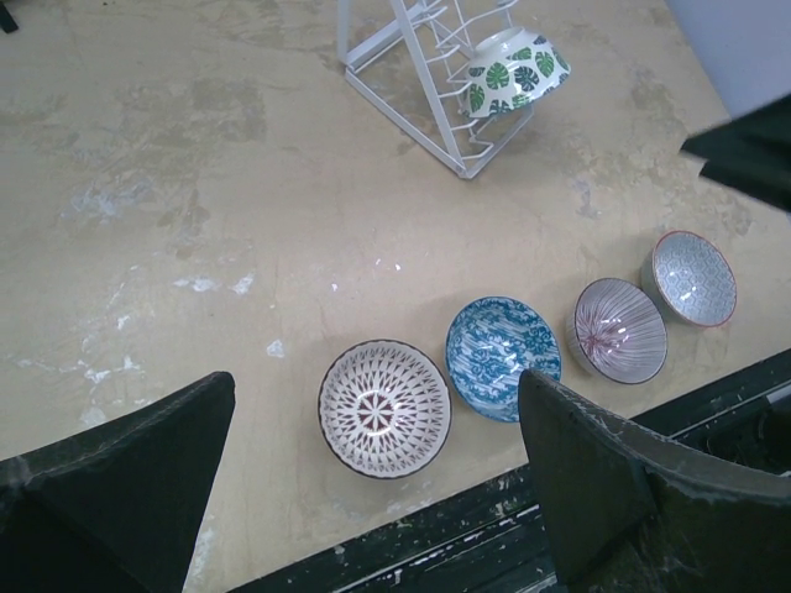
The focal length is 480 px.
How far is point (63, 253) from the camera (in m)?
0.422
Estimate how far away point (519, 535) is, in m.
0.453
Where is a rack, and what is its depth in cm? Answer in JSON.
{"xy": [465, 142], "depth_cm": 58.8}
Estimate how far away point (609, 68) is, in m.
0.710
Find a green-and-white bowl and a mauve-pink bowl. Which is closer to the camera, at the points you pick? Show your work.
Green-and-white bowl: pixel (514, 67), depth ≈ 47.0 cm
Mauve-pink bowl: pixel (616, 334), depth ≈ 53.9 cm
Depths: 47.0 < 53.9
Answer: green-and-white bowl
